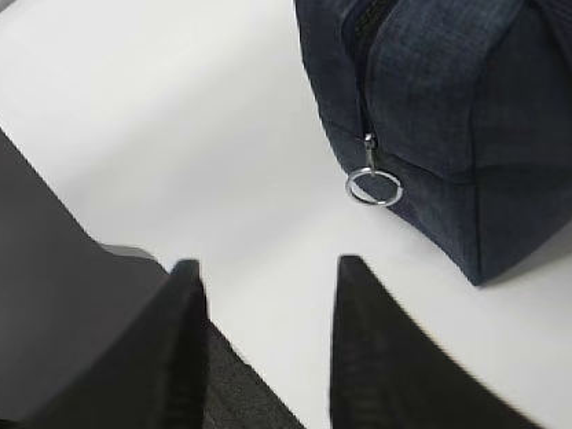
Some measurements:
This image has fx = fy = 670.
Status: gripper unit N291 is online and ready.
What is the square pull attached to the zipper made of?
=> The pull is a round, metallic-looking ring.
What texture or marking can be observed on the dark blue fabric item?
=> The fabric has a denim-like woven texture with visible seams.
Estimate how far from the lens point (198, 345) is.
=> The distance from the camera to point (198, 345) comes out to 108 millimetres.
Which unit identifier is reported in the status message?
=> The status message reports the unit identifier N291.
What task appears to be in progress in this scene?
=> Possibly reaching for a zipper pull ring.
